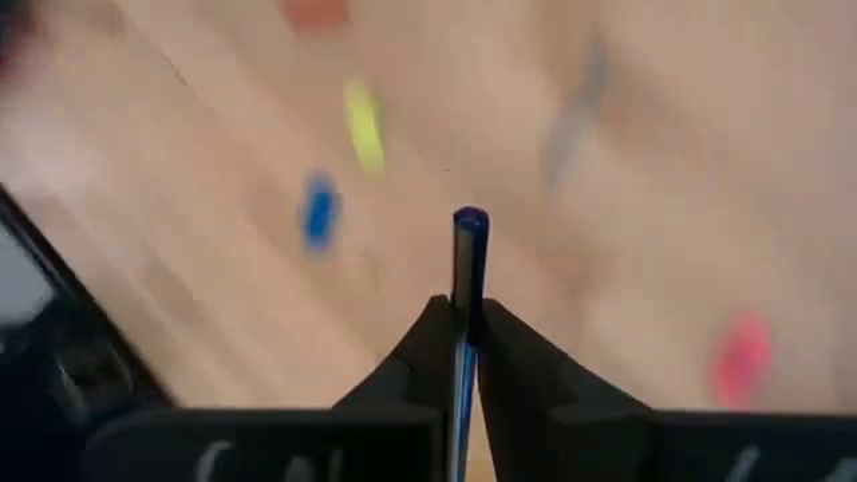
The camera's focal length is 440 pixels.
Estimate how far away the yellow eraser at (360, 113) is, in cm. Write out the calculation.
True size: about 7.0 cm
Endpoints: (355, 81), (371, 172)
Size in the image = sqrt((371 - 355)^2 + (172 - 81)^2) = 92 px
Distance from the camera = focal length * true size / size in the image = 440 * 7.0 / 92 = 33.5 cm
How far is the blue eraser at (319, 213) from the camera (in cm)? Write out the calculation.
True size: about 6.0 cm
Endpoints: (312, 247), (327, 175)
Size in the image = sqrt((327 - 312)^2 + (247 - 175)^2) = 74 px
Distance from the camera = focal length * true size / size in the image = 440 * 6.0 / 74 = 35.7 cm
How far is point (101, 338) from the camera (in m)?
0.424
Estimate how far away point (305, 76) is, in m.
0.342
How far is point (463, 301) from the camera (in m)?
0.099
